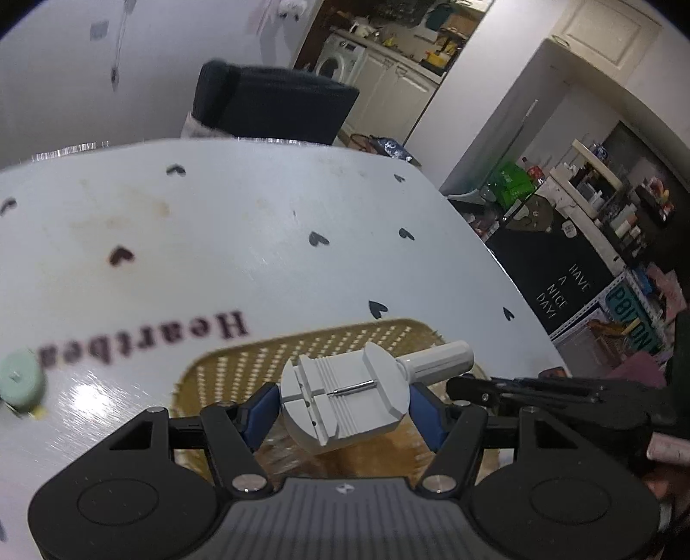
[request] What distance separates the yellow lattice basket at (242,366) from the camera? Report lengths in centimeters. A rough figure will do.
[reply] 17 centimeters
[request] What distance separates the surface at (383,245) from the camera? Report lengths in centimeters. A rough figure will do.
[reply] 44 centimeters
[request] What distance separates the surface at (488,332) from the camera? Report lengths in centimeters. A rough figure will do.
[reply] 43 centimeters
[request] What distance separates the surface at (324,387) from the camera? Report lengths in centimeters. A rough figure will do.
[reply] 14 centimeters
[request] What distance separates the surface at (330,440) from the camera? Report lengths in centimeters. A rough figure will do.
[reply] 13 centimeters
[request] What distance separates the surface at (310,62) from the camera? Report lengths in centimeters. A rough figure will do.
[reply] 236 centimeters
